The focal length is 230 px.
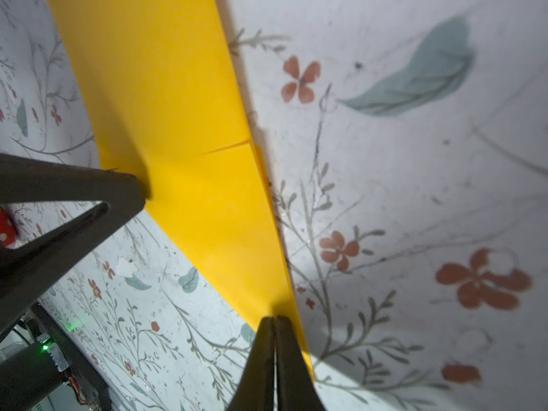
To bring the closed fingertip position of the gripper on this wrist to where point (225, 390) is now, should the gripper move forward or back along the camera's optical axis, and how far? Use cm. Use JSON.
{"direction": "forward", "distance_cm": 4.2}

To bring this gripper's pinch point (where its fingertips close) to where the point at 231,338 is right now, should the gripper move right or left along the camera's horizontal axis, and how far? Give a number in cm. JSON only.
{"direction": "left", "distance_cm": 2.2}

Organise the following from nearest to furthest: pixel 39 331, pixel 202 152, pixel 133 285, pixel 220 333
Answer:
pixel 202 152 → pixel 220 333 → pixel 133 285 → pixel 39 331

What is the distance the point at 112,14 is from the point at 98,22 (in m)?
0.012

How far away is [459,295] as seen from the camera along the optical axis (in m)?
0.061

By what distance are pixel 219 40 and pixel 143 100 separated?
0.144 feet

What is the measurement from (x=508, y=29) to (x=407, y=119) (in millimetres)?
21

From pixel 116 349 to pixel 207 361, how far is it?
13.8cm

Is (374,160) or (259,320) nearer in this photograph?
(374,160)

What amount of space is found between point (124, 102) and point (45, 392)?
14.54 inches

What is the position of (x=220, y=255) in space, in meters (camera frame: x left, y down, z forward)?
(0.024, 0.021, 0.103)

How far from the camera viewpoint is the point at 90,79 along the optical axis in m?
0.112

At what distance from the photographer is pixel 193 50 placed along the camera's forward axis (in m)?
0.076

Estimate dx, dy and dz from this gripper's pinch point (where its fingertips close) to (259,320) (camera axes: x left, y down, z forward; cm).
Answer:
(0.7, -0.1, 0.7)

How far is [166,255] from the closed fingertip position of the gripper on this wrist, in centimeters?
7.1

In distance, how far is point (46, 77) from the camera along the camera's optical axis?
0.137 m

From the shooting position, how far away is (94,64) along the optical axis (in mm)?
106

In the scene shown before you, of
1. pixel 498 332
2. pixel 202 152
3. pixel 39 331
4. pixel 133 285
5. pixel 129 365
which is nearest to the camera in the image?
pixel 498 332

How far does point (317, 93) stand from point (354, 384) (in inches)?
3.83

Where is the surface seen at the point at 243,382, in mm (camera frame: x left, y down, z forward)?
(8, 45, 64)

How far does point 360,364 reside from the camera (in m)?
0.083

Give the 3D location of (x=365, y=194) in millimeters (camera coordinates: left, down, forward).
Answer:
(-26, -3, 65)

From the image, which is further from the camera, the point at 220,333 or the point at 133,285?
the point at 133,285

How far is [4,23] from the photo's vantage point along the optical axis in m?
0.144

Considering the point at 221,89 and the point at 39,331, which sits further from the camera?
the point at 39,331

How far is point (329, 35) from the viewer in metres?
0.057

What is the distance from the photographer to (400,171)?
59mm
